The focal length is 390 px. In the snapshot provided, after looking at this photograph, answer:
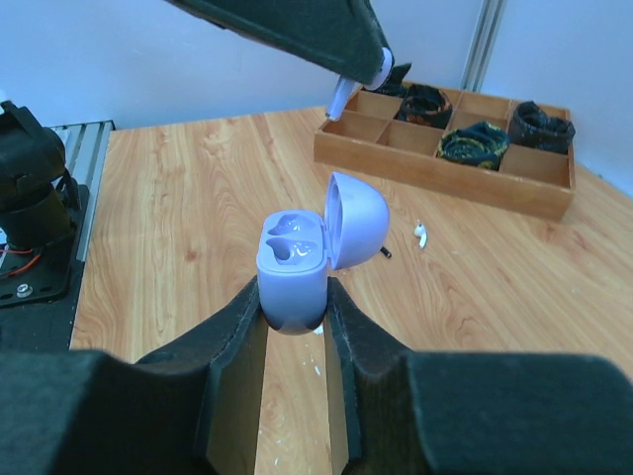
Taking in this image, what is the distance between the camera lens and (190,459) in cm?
6.1

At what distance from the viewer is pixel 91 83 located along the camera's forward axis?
62.9cm

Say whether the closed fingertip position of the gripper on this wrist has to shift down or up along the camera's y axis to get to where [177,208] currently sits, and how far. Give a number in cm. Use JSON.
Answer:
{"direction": "up", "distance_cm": 5.4}

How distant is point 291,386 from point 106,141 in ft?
1.732

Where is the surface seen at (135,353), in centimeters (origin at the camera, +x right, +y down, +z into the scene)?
(-16.1, 10.7, 34.4)

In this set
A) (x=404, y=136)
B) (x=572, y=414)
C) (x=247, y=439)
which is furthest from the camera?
(x=404, y=136)

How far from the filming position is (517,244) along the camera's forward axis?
0.458 m

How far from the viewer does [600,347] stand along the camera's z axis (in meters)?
0.356

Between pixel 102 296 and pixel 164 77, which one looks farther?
pixel 164 77

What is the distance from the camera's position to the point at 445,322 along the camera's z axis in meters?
0.375

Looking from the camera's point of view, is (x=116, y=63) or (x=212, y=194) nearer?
(x=212, y=194)

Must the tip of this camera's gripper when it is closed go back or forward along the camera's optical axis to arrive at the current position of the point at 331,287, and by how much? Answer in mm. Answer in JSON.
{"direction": "back", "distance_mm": 18}

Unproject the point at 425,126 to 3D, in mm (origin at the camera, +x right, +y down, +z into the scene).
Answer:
(168, -163, 573)

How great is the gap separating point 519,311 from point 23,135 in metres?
0.510

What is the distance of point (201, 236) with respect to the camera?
46.3cm

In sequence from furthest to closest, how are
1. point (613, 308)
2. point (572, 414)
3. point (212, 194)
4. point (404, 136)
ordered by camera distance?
1. point (404, 136)
2. point (212, 194)
3. point (613, 308)
4. point (572, 414)

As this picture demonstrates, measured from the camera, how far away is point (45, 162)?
0.372 metres

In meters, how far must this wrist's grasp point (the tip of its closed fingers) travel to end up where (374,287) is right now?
0.269

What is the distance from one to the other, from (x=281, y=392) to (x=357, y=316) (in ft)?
0.809

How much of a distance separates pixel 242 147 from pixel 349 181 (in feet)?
1.752

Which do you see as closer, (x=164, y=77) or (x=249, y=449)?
(x=249, y=449)

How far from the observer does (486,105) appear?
0.664 m

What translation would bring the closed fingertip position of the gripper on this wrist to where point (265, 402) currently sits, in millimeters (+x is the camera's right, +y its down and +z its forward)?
(-33, 117, 165)

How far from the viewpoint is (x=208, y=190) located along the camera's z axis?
53.1 cm

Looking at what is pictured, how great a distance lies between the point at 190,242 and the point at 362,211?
0.384m

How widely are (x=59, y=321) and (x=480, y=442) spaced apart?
0.431 metres

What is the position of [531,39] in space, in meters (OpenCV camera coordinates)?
(0.388, -0.348, 0.677)
